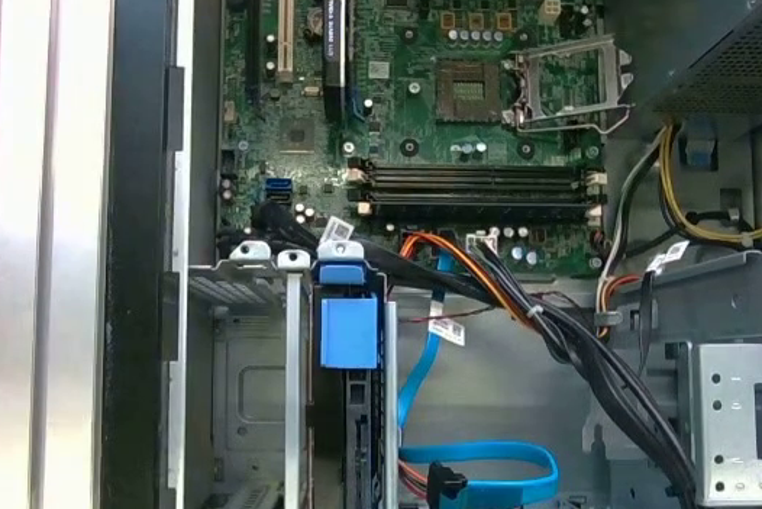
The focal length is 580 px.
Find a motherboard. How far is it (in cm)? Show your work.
Location: (477, 115)
Edges: (222, 116), (609, 124)
Size in the image = √((609 − 222)² + (124 − 116)²) = 387 px
Real size ≈ 24.2 cm
Depth = focal length × real size / size in the image = 580 × 24.2 / 387 = 36.3 cm
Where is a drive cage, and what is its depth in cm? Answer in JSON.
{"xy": [294, 419], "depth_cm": 21.8}
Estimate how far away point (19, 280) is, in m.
0.37
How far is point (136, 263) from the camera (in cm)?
19.9
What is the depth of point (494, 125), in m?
0.37
